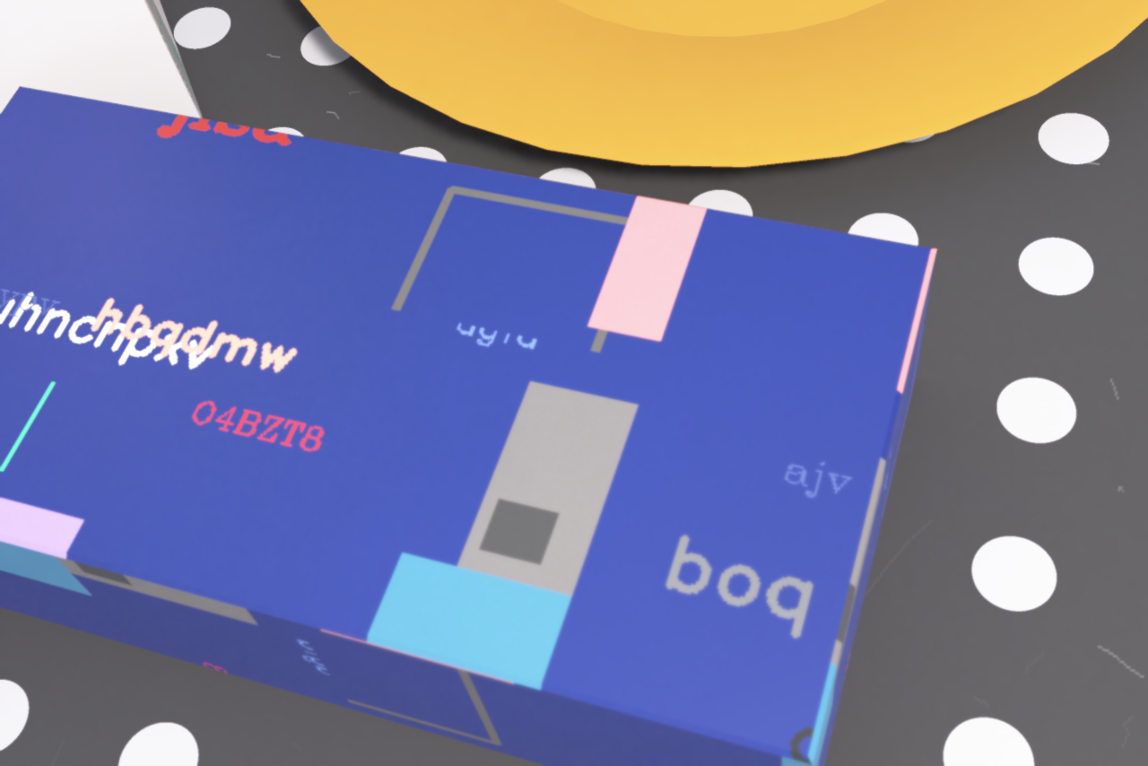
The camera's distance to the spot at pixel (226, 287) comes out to 24.2 cm.
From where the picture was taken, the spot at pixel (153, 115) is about 26.7 cm away.
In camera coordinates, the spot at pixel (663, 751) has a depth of 20.4 cm.
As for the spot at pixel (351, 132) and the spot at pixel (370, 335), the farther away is the spot at pixel (351, 132).
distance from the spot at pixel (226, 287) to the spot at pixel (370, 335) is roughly 2.9 cm
